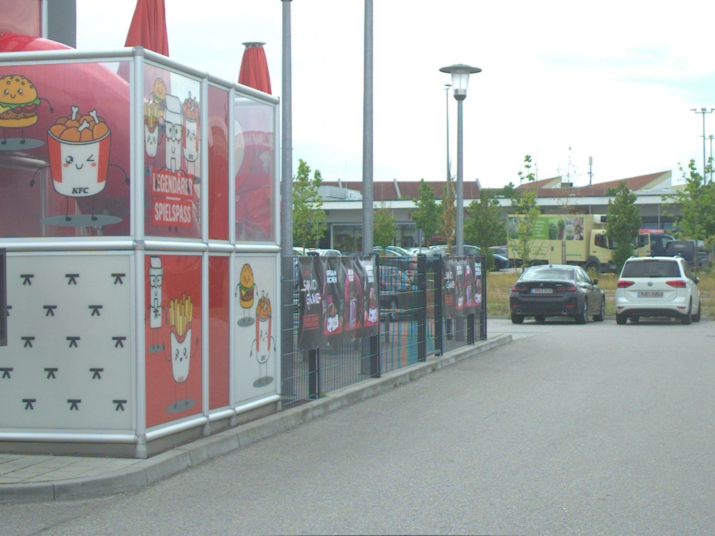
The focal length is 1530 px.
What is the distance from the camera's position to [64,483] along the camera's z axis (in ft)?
28.6

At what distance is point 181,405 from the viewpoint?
10069 mm

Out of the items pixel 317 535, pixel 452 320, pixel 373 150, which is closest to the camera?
pixel 317 535

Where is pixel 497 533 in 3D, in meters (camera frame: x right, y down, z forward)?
(0.74, 1.40, 8.12)

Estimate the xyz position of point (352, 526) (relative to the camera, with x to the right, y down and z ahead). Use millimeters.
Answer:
(-27, 1364, 8122)

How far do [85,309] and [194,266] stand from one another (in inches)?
35.9

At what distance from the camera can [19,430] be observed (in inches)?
385

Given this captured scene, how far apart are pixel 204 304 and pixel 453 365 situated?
8466mm

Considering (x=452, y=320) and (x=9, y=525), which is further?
(x=452, y=320)

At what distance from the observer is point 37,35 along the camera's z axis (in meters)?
10.7

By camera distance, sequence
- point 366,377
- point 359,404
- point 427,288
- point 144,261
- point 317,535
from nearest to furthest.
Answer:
point 317,535 < point 144,261 < point 359,404 < point 366,377 < point 427,288

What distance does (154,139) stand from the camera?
965cm

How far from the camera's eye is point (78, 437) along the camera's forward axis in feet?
31.7

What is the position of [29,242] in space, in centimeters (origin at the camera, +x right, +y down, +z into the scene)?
(-228, -18, 1067)

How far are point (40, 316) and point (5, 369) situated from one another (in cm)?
41

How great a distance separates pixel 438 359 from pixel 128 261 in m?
9.37

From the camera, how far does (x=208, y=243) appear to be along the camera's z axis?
34.5 feet

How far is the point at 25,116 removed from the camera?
9.73 metres

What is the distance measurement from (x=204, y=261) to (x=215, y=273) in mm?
249

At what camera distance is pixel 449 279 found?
19233mm

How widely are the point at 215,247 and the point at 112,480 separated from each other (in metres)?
2.24

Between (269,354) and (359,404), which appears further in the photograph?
(359,404)
